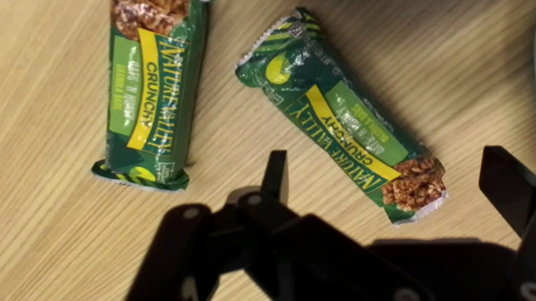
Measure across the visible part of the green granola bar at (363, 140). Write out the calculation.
Physical span: about 13.3 cm
Edge pixels: (262, 34), (431, 211)
Span in pixels = sqrt((431 - 262)^2 + (211 - 34)^2) = 245 px
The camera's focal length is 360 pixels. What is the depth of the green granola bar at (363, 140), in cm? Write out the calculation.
Depth = focal length * physical span / span in pixels = 360 * 13.3 / 245 = 19.5 cm
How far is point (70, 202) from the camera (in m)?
0.248
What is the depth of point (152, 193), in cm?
24.1
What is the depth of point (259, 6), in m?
0.187
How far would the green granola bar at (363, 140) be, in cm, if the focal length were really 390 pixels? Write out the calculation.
Depth = focal length * physical span / span in pixels = 390 * 13.3 / 245 = 21.2 cm
